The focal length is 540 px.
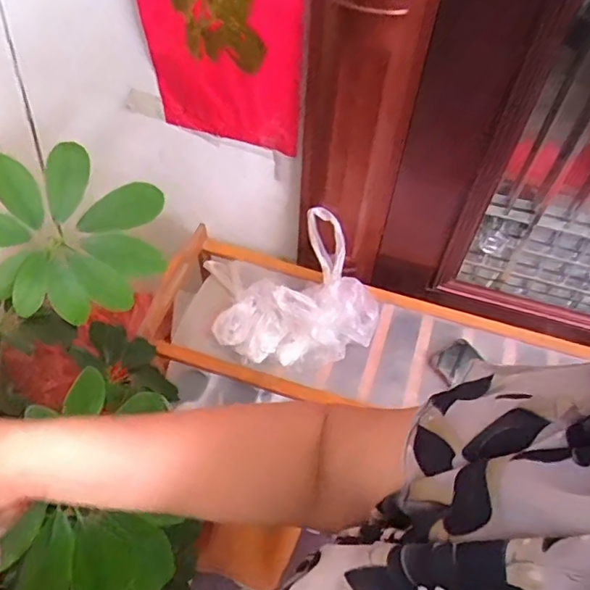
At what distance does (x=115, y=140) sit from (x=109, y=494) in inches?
29.52

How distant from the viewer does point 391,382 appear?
968 mm

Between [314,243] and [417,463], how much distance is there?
2.038 ft

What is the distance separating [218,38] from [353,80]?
0.199m

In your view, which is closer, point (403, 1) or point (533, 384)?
point (533, 384)

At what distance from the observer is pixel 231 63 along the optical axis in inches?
30.37

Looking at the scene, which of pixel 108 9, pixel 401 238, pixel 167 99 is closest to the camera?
pixel 108 9

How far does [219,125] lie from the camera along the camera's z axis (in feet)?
2.831

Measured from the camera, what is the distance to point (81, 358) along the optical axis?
70.1 cm

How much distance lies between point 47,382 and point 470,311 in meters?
0.711

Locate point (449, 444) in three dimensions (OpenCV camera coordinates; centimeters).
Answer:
(8.2, 8.0, 29.0)

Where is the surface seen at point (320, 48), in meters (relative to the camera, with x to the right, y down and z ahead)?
(0.033, -0.312, 0.689)

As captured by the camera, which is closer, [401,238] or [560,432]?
[560,432]

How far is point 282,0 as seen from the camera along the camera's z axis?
666 millimetres

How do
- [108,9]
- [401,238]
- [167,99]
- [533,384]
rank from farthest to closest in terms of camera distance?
[401,238] > [167,99] > [108,9] > [533,384]

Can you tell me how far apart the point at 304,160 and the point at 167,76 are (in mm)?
243

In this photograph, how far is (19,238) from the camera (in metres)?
0.488

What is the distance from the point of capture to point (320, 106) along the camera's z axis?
2.545ft

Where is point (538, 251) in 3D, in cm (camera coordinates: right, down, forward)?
(41.0, -7.3, 91.7)

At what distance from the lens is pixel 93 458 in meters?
0.330

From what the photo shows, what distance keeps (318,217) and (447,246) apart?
41.8 centimetres

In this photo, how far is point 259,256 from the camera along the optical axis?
99.1 centimetres

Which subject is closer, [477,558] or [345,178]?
[477,558]
